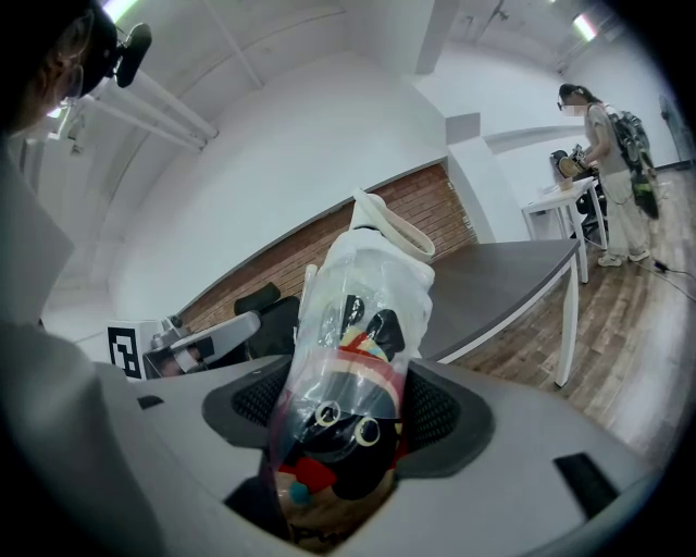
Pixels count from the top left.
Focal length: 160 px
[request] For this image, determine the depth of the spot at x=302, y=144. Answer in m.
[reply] 1.066 m or so.
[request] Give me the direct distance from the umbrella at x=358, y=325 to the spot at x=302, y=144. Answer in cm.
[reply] Estimated: 149.9 cm.
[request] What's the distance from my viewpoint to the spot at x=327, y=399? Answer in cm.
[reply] It's roughly 6.5 cm from the lens.
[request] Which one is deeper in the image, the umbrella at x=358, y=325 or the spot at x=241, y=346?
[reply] I think the spot at x=241, y=346.
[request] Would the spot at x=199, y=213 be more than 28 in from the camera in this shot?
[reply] yep
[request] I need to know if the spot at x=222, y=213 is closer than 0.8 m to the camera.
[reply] nope
